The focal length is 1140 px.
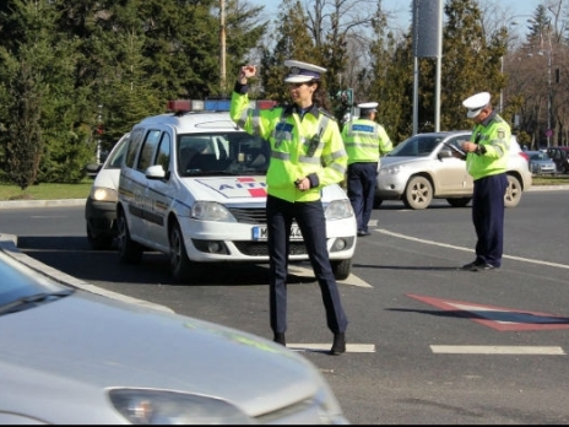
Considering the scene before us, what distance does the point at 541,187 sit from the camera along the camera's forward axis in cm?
3131

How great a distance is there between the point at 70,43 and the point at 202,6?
482 inches

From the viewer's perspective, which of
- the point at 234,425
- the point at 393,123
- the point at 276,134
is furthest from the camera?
the point at 393,123

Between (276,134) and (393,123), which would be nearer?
(276,134)

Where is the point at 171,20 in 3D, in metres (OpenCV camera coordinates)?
(-5.48, -9.33, 55.28)

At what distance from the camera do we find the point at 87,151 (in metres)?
42.2

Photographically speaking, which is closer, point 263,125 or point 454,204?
point 263,125

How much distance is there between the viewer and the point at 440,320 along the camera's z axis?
8.84 m

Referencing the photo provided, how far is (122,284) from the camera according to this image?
11.3m

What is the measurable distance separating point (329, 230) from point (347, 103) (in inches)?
680

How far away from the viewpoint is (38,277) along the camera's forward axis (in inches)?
189

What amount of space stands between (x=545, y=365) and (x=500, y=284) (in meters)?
3.86

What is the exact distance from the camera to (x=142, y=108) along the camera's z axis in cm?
3541

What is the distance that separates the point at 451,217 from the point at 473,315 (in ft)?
35.1

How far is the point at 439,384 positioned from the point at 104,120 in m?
33.1

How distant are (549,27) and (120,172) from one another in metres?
9.97

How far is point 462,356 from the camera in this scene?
7.47 m

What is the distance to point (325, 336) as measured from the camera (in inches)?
325

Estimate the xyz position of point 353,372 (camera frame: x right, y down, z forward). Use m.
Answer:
(0.43, 0.98, 7.10)

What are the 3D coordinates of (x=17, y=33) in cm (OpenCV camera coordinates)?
(-1052, -709, 4516)

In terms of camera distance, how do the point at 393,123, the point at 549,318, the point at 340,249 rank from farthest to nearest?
the point at 393,123
the point at 340,249
the point at 549,318

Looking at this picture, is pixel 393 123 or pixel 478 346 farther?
pixel 393 123

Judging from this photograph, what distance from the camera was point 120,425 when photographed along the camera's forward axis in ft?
10.2
